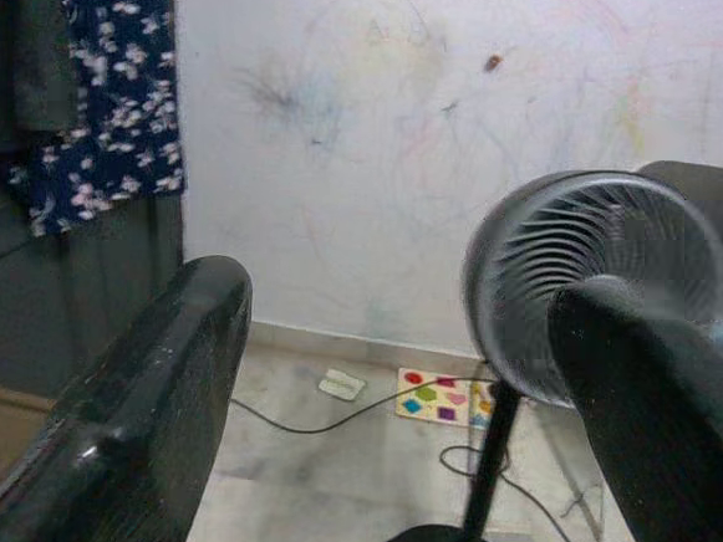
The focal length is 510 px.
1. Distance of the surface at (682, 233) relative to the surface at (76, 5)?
85.9 cm.
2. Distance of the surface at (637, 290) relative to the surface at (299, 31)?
89.4 cm.
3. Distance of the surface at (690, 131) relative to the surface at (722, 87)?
10.0 cm.
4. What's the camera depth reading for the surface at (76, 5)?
74.6 cm.
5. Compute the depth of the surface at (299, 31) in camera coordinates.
108.4 cm.
